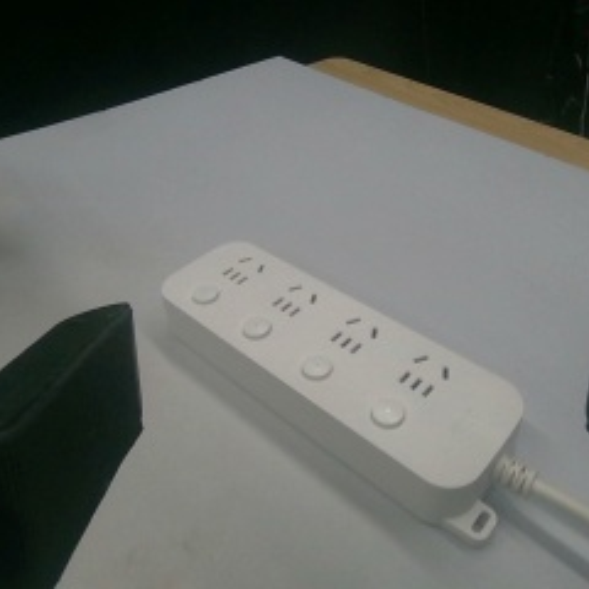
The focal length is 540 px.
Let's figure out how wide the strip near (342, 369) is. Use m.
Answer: About 0.074 m across.
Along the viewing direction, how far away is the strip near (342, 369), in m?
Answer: Somewhere near 0.256 m.
